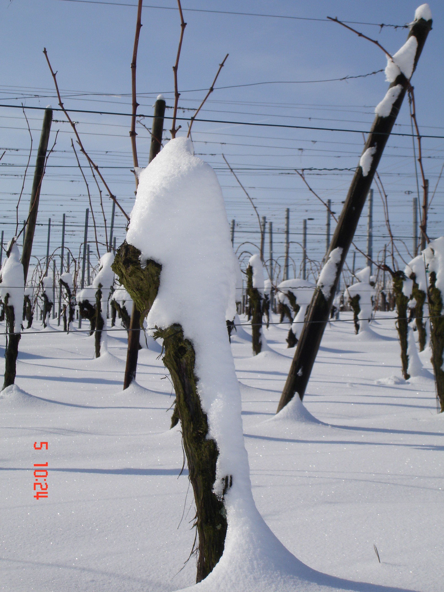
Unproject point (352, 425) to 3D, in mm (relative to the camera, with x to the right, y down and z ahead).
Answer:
(1498, 1485, 5160)

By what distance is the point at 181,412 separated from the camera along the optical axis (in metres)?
1.81

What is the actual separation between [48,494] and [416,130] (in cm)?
461

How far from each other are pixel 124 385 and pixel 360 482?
178 inches

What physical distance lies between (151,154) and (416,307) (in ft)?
19.5

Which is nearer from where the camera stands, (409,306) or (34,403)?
(34,403)

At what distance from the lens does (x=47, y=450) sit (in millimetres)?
4000

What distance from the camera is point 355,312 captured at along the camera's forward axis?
1562 cm

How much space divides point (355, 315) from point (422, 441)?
1199cm

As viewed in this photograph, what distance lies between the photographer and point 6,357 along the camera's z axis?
6.62 metres

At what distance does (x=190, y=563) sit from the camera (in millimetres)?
2176

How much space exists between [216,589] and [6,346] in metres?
5.98

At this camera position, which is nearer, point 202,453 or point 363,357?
point 202,453

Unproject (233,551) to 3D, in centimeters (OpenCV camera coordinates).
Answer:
(4, 90, 159)

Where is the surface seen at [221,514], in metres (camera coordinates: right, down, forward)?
(0.00, 0.82, 1.69)

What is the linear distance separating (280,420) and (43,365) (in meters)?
6.96

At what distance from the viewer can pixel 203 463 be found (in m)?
1.72

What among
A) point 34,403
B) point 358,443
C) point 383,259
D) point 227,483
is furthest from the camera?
point 383,259

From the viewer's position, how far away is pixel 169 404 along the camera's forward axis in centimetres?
628

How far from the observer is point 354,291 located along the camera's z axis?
50.3ft

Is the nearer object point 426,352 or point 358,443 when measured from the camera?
point 358,443

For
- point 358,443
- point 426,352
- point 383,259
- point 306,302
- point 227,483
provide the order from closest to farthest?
point 227,483
point 358,443
point 383,259
point 426,352
point 306,302

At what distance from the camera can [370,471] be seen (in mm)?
3381
